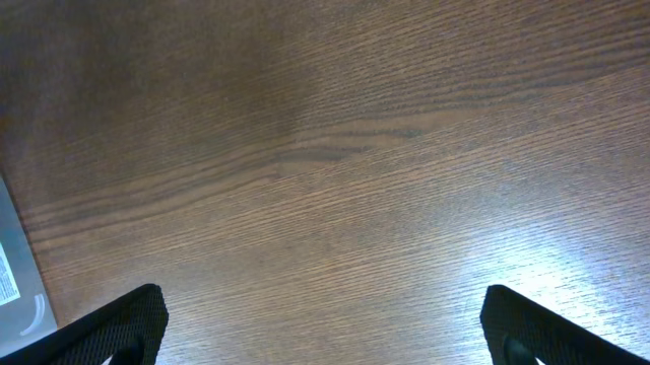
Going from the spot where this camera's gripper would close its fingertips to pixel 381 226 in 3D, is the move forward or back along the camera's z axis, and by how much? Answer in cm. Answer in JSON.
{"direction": "forward", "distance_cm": 13.0}

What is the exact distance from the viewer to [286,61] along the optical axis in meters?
0.221

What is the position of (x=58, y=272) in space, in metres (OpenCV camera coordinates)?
(-0.210, 0.073, 0.260)

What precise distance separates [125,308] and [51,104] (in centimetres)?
24.8

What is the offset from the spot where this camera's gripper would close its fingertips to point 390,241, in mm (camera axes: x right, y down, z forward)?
(47, 7, 130)

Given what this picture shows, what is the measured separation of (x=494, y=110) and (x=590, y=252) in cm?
11.1

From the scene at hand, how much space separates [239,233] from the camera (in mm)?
238

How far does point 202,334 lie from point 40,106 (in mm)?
212

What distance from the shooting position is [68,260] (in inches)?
10.13

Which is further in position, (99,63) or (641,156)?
(99,63)

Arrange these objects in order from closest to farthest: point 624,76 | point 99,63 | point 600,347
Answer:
point 600,347, point 624,76, point 99,63

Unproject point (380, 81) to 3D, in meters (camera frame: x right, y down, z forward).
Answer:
(0.038, -0.065, 0.215)

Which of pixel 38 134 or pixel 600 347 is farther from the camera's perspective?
pixel 38 134

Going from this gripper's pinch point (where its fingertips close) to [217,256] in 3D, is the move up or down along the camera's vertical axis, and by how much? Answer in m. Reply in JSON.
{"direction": "down", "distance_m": 0.020}

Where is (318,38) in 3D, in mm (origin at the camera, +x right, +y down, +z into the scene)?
(-2, -95, 217)

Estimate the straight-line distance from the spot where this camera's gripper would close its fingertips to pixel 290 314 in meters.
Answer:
0.159

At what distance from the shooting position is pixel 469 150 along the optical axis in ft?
0.698

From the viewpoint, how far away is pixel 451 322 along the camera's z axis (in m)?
0.225

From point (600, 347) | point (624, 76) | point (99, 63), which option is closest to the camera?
point (600, 347)

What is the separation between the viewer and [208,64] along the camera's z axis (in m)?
0.228

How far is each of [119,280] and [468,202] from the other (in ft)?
0.867

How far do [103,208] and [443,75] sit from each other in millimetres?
263

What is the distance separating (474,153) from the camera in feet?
0.697

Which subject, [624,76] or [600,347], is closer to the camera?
[600,347]

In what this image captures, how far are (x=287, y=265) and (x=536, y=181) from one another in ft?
0.572

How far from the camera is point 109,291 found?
0.256 metres

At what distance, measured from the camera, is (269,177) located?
23.1 cm
